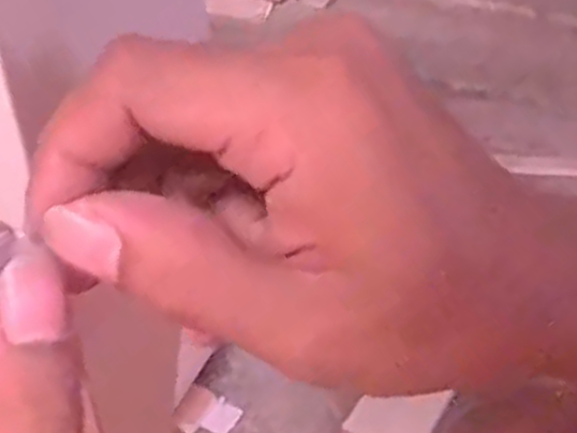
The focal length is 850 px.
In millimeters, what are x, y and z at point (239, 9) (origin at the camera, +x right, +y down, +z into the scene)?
(-102, -433, 1750)

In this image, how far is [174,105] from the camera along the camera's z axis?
0.169 m

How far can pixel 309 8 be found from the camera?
169.1cm

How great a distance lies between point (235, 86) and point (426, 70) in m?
1.339

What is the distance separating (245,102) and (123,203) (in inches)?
1.46

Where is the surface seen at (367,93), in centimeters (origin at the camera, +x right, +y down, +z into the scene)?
(1.6, -2.5, 17.2)

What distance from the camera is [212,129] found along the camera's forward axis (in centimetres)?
17.0

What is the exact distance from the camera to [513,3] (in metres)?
1.583

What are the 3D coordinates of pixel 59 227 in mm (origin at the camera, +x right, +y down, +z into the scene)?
(-50, 2, 184)

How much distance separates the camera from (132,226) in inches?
7.12

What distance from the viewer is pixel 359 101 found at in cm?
17.1

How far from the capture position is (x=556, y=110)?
1.366 metres

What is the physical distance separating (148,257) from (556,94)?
1.307 metres

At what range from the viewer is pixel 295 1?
1.715 meters

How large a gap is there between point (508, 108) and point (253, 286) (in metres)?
1.235

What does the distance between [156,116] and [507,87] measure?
1.323m

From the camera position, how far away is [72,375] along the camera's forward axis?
18.2 centimetres
